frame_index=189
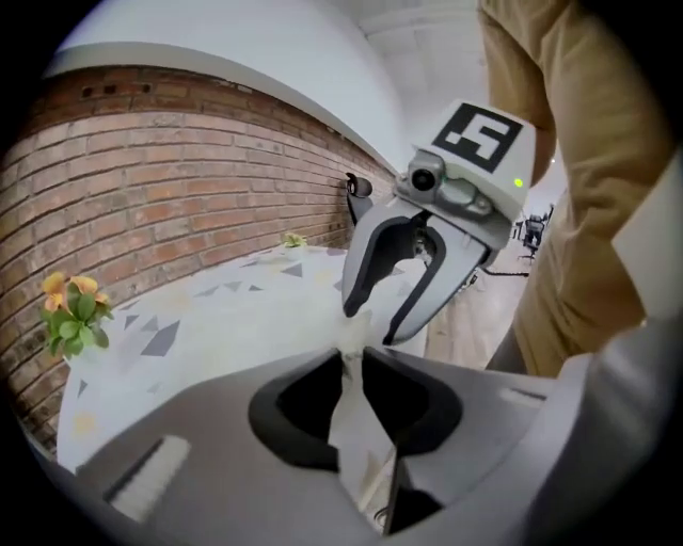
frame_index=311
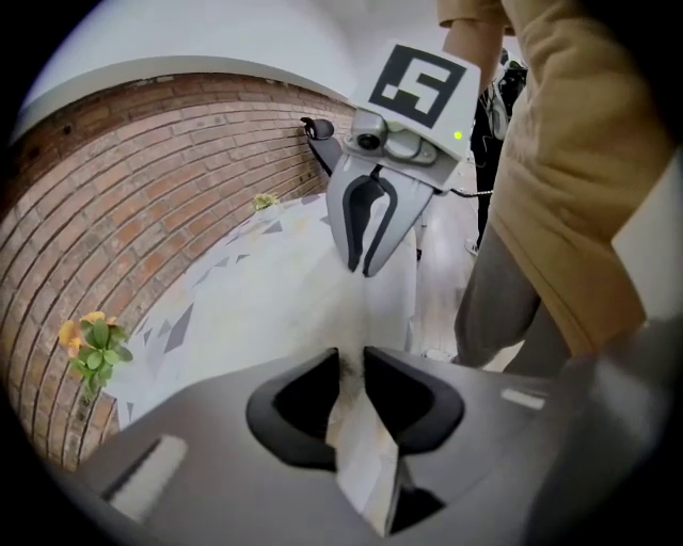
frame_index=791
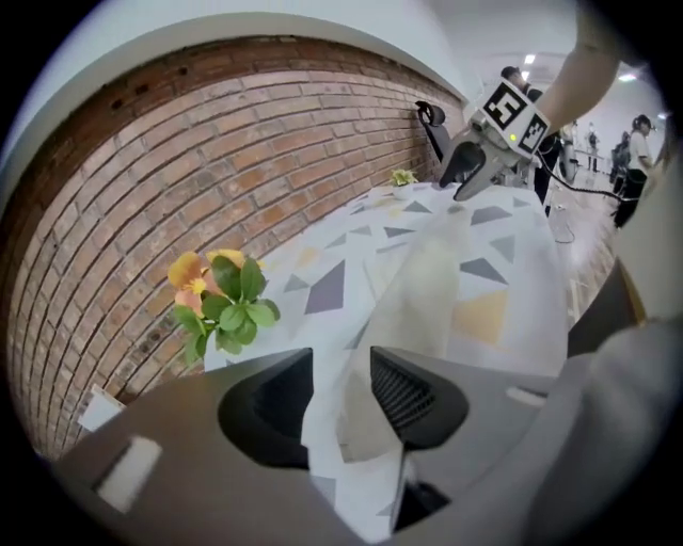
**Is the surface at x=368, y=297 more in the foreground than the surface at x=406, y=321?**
no

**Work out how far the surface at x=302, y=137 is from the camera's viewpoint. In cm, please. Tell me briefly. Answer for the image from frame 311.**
Roughly 87.7 cm from the viewpoint.

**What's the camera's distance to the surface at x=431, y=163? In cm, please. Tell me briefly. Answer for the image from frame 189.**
I'd say 9.1 cm.

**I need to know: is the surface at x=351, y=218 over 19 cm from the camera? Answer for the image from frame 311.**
no

